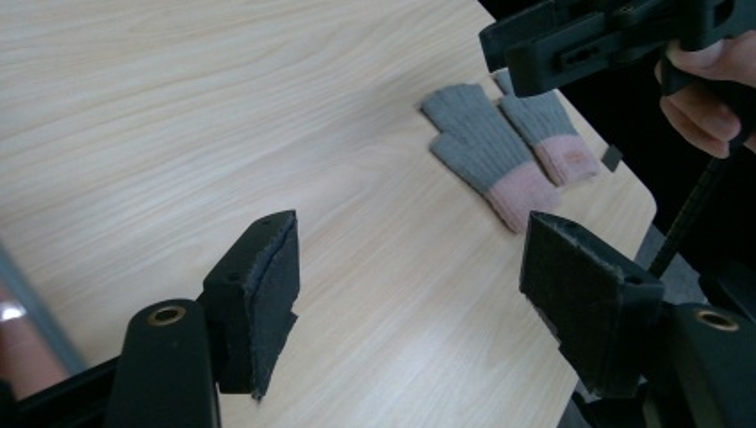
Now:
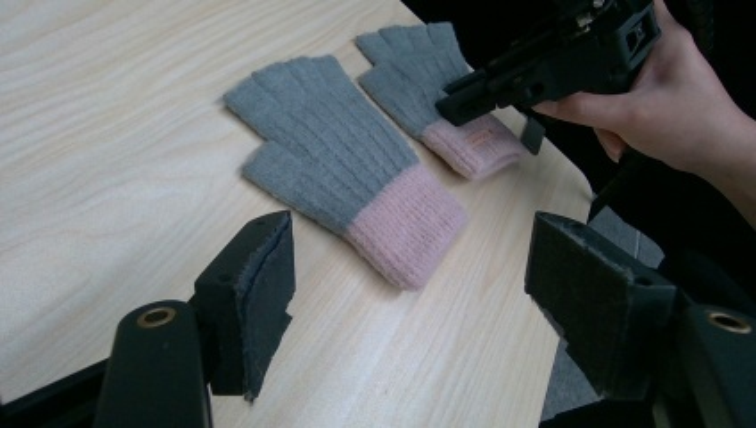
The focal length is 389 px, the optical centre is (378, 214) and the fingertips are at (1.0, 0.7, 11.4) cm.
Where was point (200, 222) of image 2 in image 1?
[408, 172]
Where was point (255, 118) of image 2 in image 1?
[437, 118]
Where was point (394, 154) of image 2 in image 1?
[516, 152]
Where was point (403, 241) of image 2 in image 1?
[522, 204]
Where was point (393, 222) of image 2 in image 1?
[516, 192]
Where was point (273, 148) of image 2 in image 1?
[447, 137]
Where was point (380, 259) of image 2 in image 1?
[507, 211]
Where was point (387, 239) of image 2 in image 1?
[512, 201]
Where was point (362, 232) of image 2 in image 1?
[499, 194]
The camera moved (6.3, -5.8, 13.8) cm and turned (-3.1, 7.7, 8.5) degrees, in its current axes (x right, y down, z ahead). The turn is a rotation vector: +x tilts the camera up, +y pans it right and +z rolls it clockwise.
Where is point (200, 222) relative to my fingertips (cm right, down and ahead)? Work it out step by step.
In image 1: (408, 172)
Lens distortion: small
Without the rotation = (408, 172) rotated by (3.1, -7.7, -8.5) degrees = (348, 150)
Shift in x = 348 - 200 = 148 px
Pixels from centre = 348 - 378 = -30 px
Depth = (focal length * move right - pixels from centre * move ahead) / shift = (389 * 6.3 - (-30) * 13.8) / 148 = (2450.7 - (-414)) / 148 = 2864.7 / 148 = 19.4 cm
Right of the camera = (x - centre x) * depth / focal length = (200 - 378) * 19.4 / 389 = -8.9 cm
Down from the camera = (y - centre y) * depth / focal length = (222 - 214) * 19.4 / 389 = 0.4 cm
Offset = (right, down, depth) - fingertips = (-8.9, 0.4, 19.4) - (1.0, 0.7, 11.4) = (-9.9, -0.3, 8.0) cm
Would the fingertips close on that exact spot? no
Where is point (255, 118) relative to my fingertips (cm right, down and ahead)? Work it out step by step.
In image 1: (437, 118)
Lens distortion: small
Without the rotation = (437, 118) rotated by (3.1, -7.7, -8.5) degrees = (369, 92)
Shift in x = 369 - 255 = 114 px
Pixels from centre = 369 - 378 = -9 px
Depth = (focal length * move right - pixels from centre * move ahead) / shift = (389 * 6.3 - (-9) * 13.8) / 114 = (2450.7 - (-124.2)) / 114 = 2574.9 / 114 = 22.6 cm
Right of the camera = (x - centre x) * depth / focal length = (255 - 378) * 22.6 / 389 = -7.1 cm
Down from the camera = (y - centre y) * depth / focal length = (118 - 214) * 22.6 / 389 = -5.6 cm
Offset = (right, down, depth) - fingertips = (-7.1, -5.6, 22.6) - (1.0, 0.7, 11.4) = (-8.1, -6.3, 11.2) cm
Would the fingertips close on that exact spot? no
